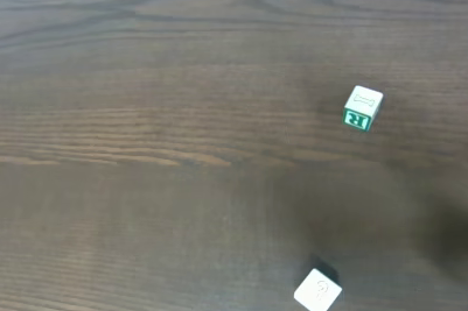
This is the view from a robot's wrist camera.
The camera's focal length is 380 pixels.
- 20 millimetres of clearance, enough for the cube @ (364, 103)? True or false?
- false
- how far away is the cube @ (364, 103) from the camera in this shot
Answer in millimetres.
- approximately 386 millimetres
